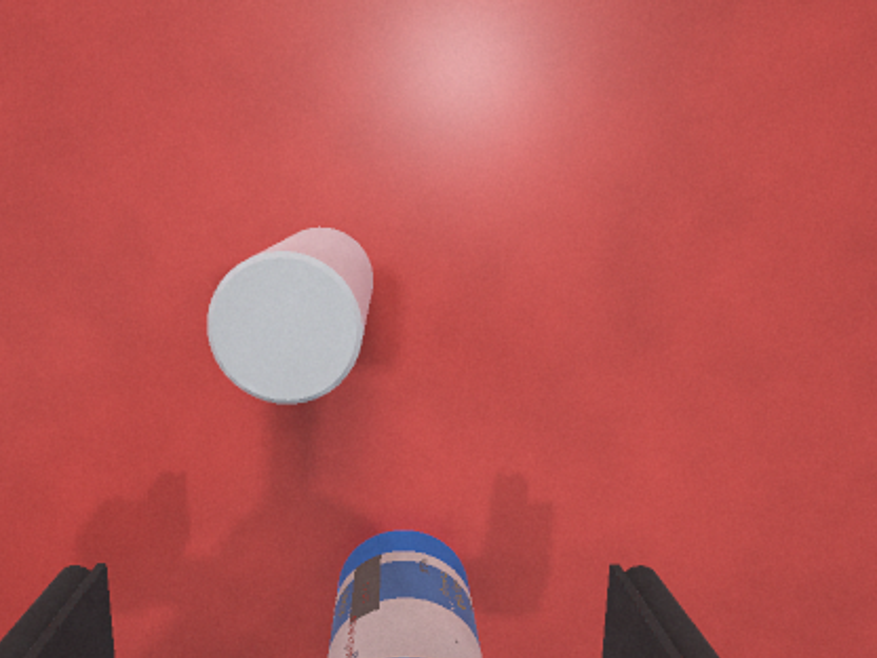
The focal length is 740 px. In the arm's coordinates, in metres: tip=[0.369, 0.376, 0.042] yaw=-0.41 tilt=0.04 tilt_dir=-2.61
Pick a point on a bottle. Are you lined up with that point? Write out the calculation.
Bottle: pixel (405, 656)
Spot straight below the gripper: (373, 443)
Error right in the image ~ 0.010 m
Error up in the image ~ -0.031 m
Image right, in the arm's axes = (cos(yaw), sin(yaw)) = (cos(-0.41), sin(-0.41)) = (0.917, -0.399)
Image up, in the arm's axes = (-sin(yaw), cos(yaw)) = (0.399, 0.917)
Move = error right * image right + error up * image up = 0.010 * (0.917, -0.399) + (-0.031) * (0.399, 0.917) = (-0.003, -0.032) m
New position = tip + move = (0.369, 0.376) + (-0.003, -0.032) = (0.366, 0.344) m
Length of the move = sqrt((-0.003)**2 + (-0.032)**2) = 0.032 m
Lined up (within 0.02 m)? 0.032 >= 0.02, so no
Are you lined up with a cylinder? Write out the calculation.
Cylinder: pixel (291, 317)
Spot straight below the gripper: (373, 443)
Error right in the image ~ -0.014 m
Error up in the image ~ 0.057 m
Image right, in the arm's axes = (cos(yaw), sin(yaw)) = (cos(-0.41), sin(-0.41)) = (0.917, -0.399)
Image up, in the arm's axes = (-sin(yaw), cos(yaw)) = (0.399, 0.917)
Move = error right * image right + error up * image up = -0.014 * (0.917, -0.399) + 0.057 * (0.399, 0.917) = (0.010, 0.058) m
New position = tip + move = (0.369, 0.376) + (0.010, 0.058) = (0.379, 0.434) m
Length of the move = sqrt(0.010**2 + 0.058**2) = 0.059 m
Lined up (within 0.02 m)? 0.059 >= 0.02, so no
